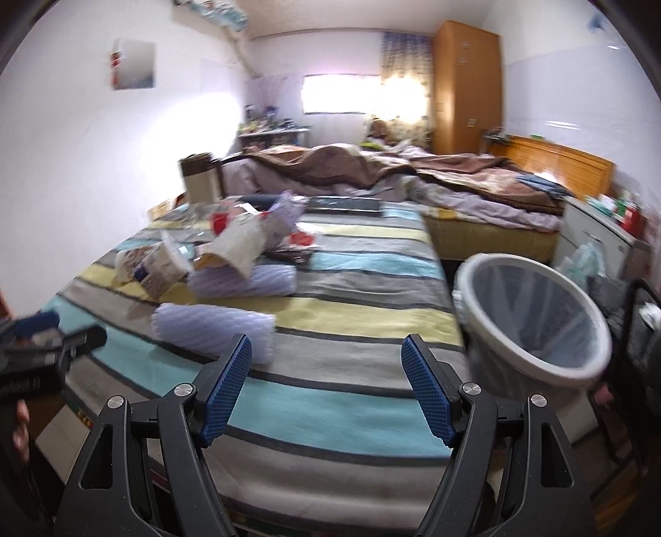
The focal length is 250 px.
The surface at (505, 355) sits 17.8 cm from the camera.
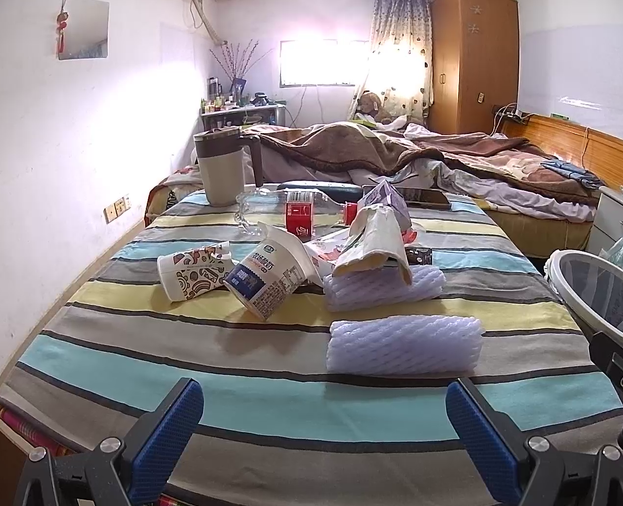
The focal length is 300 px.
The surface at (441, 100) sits 229.7 cm from the camera.
